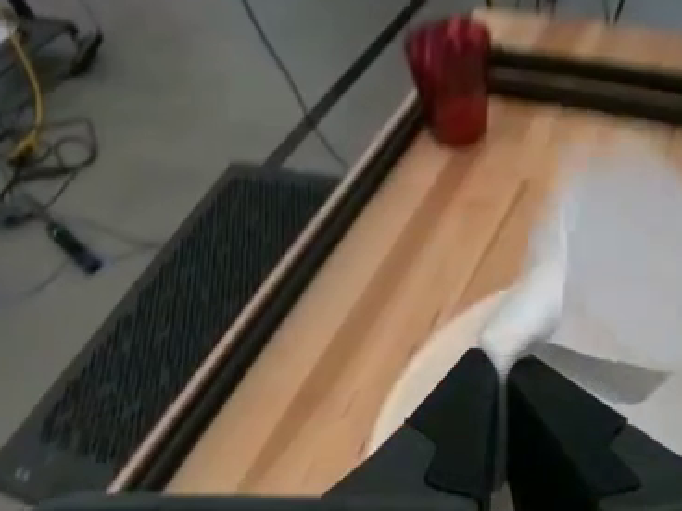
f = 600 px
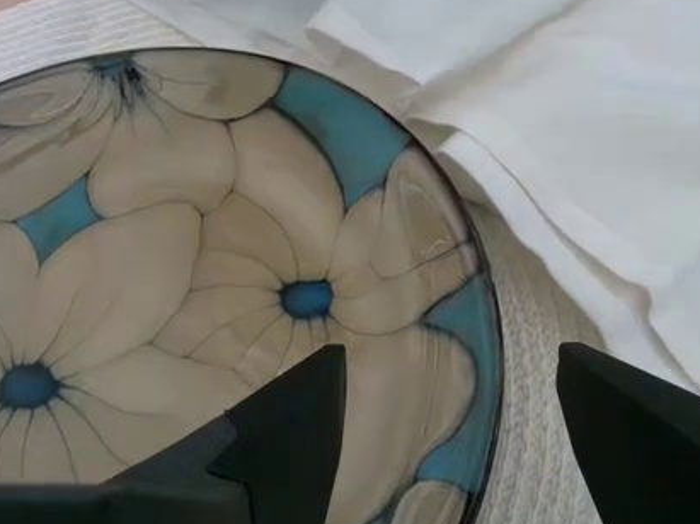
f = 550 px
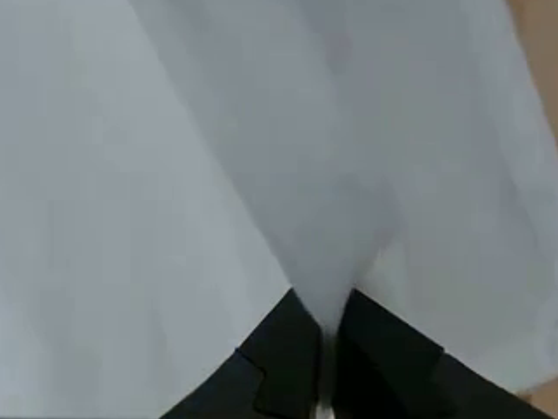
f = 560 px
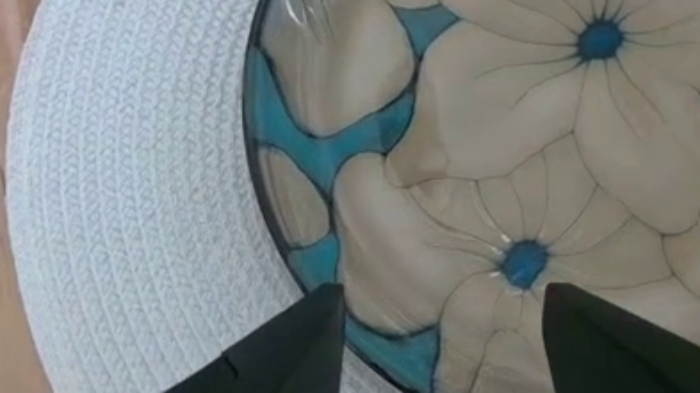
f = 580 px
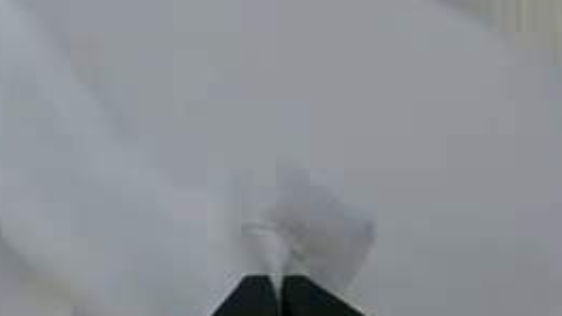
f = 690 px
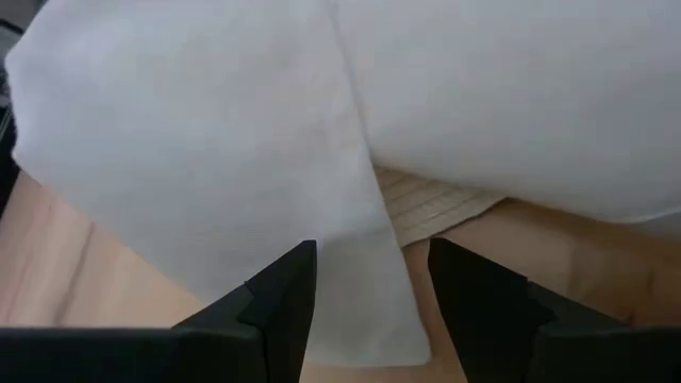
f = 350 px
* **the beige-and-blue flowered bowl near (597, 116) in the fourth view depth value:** 0.2m
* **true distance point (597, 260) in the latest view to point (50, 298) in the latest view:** 0.3m
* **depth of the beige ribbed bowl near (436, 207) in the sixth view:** 0.1m
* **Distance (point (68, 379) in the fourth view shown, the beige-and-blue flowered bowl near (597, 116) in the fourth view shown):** 0.2m
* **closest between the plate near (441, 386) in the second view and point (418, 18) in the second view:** The plate near (441, 386) in the second view
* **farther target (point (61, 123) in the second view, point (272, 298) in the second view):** Point (61, 123) in the second view
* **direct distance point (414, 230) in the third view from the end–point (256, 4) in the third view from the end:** 0.1m
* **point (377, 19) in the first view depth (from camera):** 2.5m
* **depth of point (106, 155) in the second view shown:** 0.2m
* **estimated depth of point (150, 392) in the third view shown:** 0.2m
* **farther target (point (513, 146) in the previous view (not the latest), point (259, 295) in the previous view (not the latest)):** Point (513, 146) in the previous view (not the latest)
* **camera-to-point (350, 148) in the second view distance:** 0.2m
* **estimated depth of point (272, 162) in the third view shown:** 0.2m
